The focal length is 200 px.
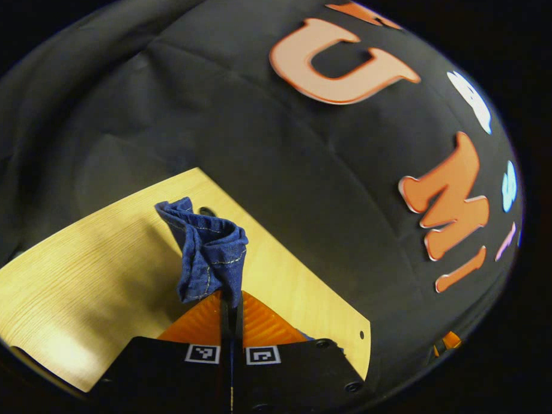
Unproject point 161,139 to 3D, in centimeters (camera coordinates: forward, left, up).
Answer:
(46.7, 33.0, 23.9)

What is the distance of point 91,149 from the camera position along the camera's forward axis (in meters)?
0.356

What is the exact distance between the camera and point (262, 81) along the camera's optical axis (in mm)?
374

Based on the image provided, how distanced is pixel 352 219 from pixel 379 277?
13.22 inches

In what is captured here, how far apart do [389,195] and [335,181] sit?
0.548 ft

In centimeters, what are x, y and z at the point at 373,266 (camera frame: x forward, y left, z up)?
(61.0, -37.1, -23.5)

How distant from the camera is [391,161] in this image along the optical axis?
1.394 feet

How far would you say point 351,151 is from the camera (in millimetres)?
441

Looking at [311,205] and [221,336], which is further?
[311,205]

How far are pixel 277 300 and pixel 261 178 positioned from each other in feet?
1.278

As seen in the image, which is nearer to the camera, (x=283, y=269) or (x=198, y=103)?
(x=198, y=103)

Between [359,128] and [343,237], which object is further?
[343,237]

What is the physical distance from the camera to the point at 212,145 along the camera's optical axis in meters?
0.511

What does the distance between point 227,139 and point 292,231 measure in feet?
1.248

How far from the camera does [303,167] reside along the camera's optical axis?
500 millimetres

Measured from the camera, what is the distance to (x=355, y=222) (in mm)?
546

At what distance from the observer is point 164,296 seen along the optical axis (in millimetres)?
234
